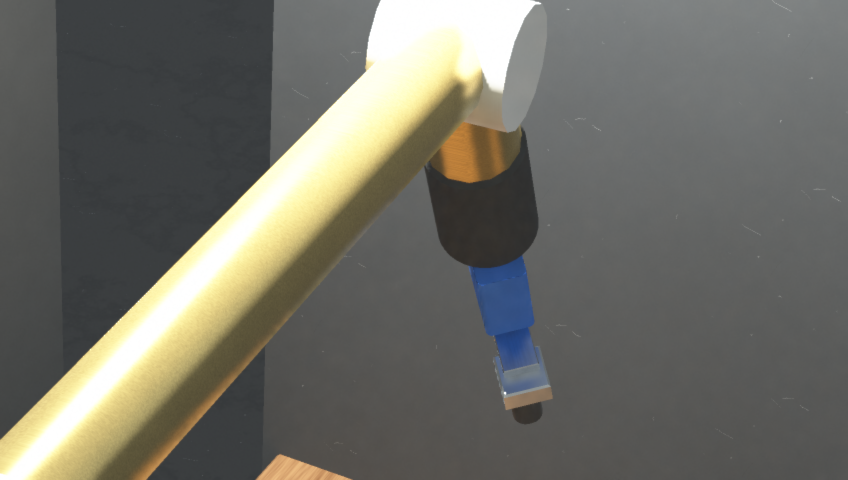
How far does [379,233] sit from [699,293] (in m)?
0.196

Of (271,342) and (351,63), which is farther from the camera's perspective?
(271,342)

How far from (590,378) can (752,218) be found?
15.8 centimetres

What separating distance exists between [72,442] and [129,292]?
2104 mm

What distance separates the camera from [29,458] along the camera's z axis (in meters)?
0.938

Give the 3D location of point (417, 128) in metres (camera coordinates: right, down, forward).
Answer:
(-0.003, -0.045, 1.192)

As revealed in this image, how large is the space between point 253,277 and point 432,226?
604 millimetres

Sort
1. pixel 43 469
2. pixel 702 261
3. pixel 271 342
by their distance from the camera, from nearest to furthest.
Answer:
1. pixel 43 469
2. pixel 702 261
3. pixel 271 342

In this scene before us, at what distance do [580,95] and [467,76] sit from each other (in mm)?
338

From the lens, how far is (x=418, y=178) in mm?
1650

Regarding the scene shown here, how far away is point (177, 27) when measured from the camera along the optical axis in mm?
3508

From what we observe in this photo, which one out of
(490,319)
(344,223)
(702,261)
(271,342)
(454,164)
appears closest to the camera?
(344,223)

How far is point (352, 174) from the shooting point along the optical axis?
3.742 feet

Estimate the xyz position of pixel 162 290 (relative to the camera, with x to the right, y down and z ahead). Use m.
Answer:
(-0.092, 0.018, 1.042)

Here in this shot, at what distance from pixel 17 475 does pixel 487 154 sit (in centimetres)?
43.3

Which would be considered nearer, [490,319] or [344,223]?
[344,223]

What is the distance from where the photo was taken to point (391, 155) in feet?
3.834

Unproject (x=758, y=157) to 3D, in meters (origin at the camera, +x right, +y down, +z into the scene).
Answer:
(0.175, -0.043, 1.540)

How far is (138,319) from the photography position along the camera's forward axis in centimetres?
102.1

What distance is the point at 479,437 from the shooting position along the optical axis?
1.723 meters

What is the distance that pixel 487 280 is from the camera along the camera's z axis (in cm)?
139.2

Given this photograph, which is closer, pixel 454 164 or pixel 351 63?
pixel 454 164

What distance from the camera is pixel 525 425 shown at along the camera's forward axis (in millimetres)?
1703
